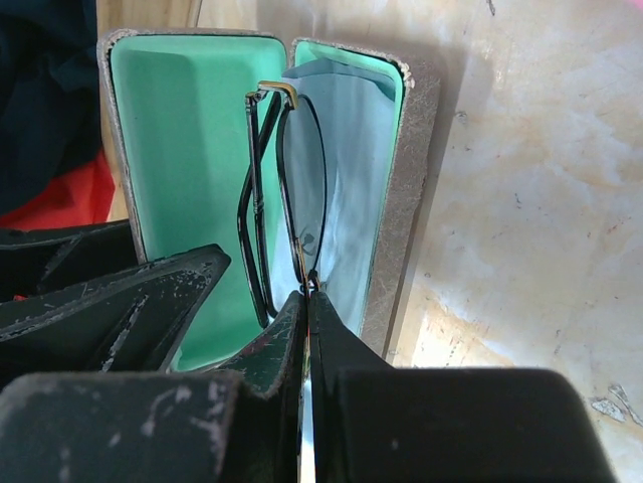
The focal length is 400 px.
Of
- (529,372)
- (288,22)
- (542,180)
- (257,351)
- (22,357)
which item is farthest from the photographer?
(288,22)

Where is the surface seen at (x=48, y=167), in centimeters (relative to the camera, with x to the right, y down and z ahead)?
(-20.2, -5.7, 28.9)

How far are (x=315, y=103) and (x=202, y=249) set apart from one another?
7.7 cm

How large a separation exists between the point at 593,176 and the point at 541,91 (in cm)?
2.6

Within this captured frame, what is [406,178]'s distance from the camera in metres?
0.127

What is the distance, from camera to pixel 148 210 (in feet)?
0.509

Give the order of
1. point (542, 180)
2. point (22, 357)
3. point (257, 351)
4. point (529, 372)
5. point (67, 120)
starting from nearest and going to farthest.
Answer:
point (529, 372) < point (257, 351) < point (542, 180) < point (22, 357) < point (67, 120)

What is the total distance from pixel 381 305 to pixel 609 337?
2.99 inches

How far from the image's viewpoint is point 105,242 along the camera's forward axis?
0.183 m

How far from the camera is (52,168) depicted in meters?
0.290

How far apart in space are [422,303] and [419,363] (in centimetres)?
3.0

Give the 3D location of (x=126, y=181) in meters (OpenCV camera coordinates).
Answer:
(-0.072, -0.023, 0.144)

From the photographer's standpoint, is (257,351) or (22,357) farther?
(22,357)

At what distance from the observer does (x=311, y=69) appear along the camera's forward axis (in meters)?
0.140

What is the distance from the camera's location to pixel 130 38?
122mm

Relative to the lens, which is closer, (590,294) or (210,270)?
(590,294)

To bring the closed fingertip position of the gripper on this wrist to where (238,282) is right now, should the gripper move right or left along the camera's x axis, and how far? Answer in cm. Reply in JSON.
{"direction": "left", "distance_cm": 3.9}

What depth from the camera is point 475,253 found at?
13.3cm

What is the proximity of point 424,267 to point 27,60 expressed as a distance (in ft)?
1.028

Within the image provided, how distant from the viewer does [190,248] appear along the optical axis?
173 millimetres

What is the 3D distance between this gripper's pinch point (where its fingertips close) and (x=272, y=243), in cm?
2.6

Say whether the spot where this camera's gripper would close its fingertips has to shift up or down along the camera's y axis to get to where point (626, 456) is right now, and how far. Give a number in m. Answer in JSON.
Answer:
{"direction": "down", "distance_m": 0.041}

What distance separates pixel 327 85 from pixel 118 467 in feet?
0.439

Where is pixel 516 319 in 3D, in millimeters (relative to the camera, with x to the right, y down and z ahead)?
(64, 24, 128)

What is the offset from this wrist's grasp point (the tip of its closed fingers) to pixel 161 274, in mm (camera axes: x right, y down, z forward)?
(-61, -8, 9)

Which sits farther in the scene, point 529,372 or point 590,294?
point 590,294

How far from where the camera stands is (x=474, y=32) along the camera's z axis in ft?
0.367
